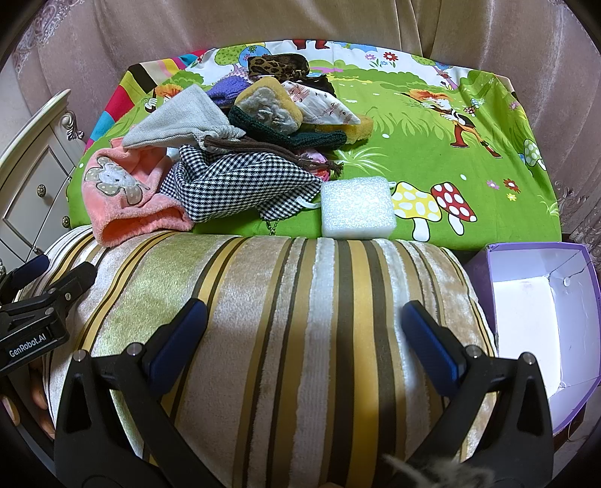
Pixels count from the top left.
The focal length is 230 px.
Depth reading at the surface at (120, 134)? Reply in plain English. -> Close to 315 mm.
What depth would a depth sensor at the camera report for the white foam block? Reply in plain English. It may not be in the frame, in which case answer "n/a". -> 178 mm from the camera.
Can you see a leopard-print pouch? Write 1 for yes and 0 for no. -> 1
